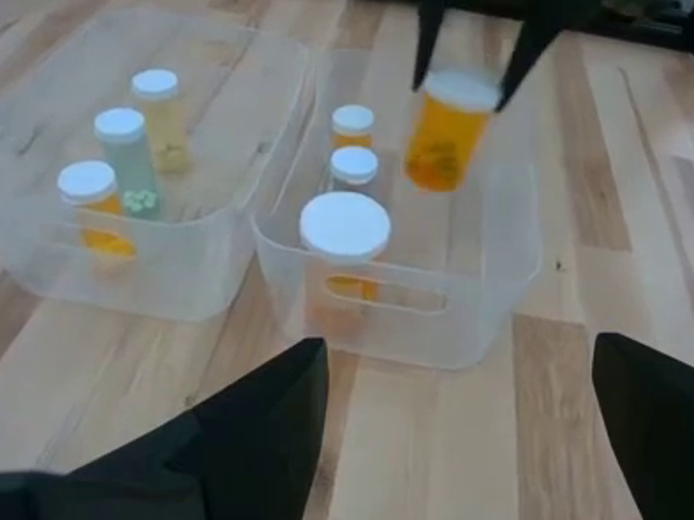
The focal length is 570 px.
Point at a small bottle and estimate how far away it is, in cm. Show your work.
Position in the image: (155, 87)
Opposite edges: (150, 69), (181, 172)
Size in the image = √((181 - 150)² + (172 - 69)²) = 108 px
Physical size ≈ 7.2 cm
Distance = focal length · physical size / size in the image = 570 · 7.2 / 108 = 38.0 cm
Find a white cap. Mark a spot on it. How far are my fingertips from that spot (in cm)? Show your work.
Where the fingertips would meet: pixel (458, 361), depth ≈ 11.0 cm
White cap: pixel (342, 221), depth ≈ 28.2 cm
Ahead = object depth - fingertip depth = 28.2 - 11.0 = 17.2 cm
Right of the fingertips ≈ -4.1 cm
Down from the fingertips ≈ -3.9 cm
Total distance = √(ahead² + right² + down²) = √(17.2² + (-4.1)² + (-3.9)²) = 18.1 cm
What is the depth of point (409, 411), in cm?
29.4
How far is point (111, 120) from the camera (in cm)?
31.7
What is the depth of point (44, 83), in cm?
33.3
